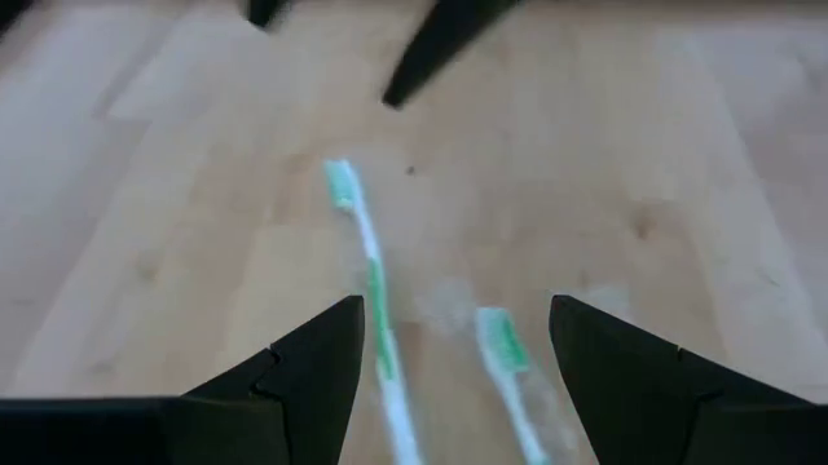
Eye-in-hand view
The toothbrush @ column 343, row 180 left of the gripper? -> Yes
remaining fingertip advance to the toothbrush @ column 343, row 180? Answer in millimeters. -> 143 millimeters ahead.
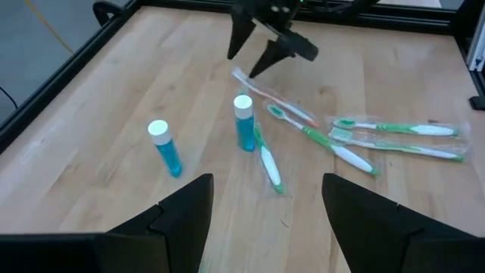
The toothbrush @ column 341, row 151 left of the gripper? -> No
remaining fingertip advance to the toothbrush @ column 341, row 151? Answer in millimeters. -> 227 millimeters ahead.
